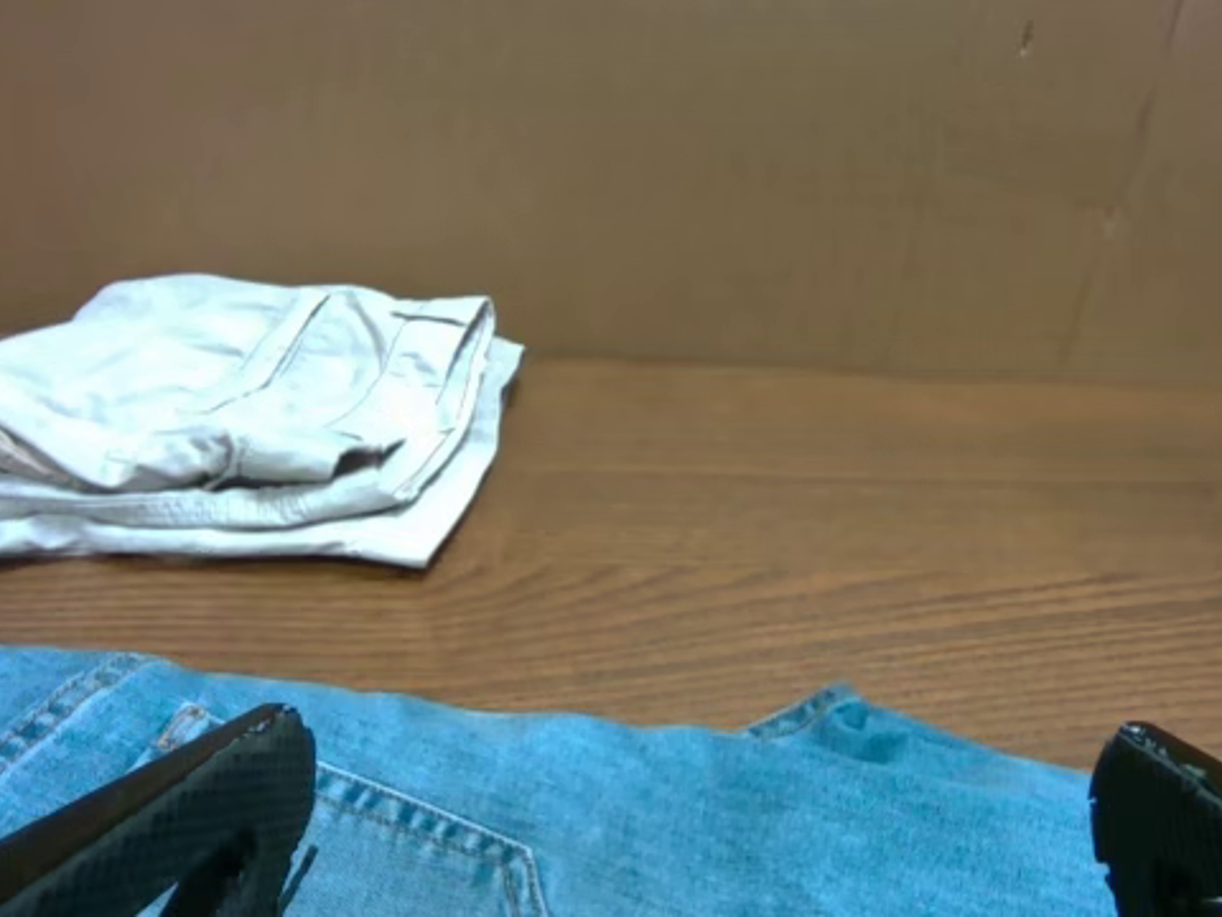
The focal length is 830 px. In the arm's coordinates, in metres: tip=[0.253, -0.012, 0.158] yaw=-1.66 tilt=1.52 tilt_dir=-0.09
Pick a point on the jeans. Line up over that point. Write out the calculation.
Jeans: pixel (546, 813)
Where the gripper would land: below the image
Gap right in the image: about -0.038 m
Gap up in the image: about 0.118 m
Image right, in the arm's axes = (cos(yaw), sin(yaw)) = (cos(-1.66), sin(-1.66)) = (-0.089, -0.996)
Image up, in the arm's axes = (-sin(yaw), cos(yaw)) = (0.996, -0.089)
Move = gap right * image right + gap up * image up = -0.038 * (-0.089, -0.996) + 0.118 * (0.996, -0.089) = (0.121, 0.027) m
New position = tip + move = (0.253, -0.012) + (0.121, 0.027) = (0.374, 0.015) m
Length of the move = sqrt(0.121^2 + 0.027^2) = 0.124 m
Lined up to begin with (within 0.02 m)? 0.124 >= 0.02, so no
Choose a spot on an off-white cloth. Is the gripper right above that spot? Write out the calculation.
Off-white cloth: pixel (235, 419)
Where the gripper would land: below the image
Gap right in the image: about -0.226 m
Gap up in the image: about 0.303 m
Image right, in the arm's axes = (cos(yaw), sin(yaw)) = (cos(-1.66), sin(-1.66)) = (-0.089, -0.996)
Image up, in the arm's axes = (-sin(yaw), cos(yaw)) = (0.996, -0.089)
Move = gap right * image right + gap up * image up = -0.226 * (-0.089, -0.996) + 0.303 * (0.996, -0.089) = (0.322, 0.198) m
New position = tip + move = (0.253, -0.012) + (0.322, 0.198) = (0.575, 0.186) m
Length of the move = sqrt(0.322^2 + 0.198^2) = 0.378 m
Lined up (within 0.02 m)? 0.378 >= 0.02, so no
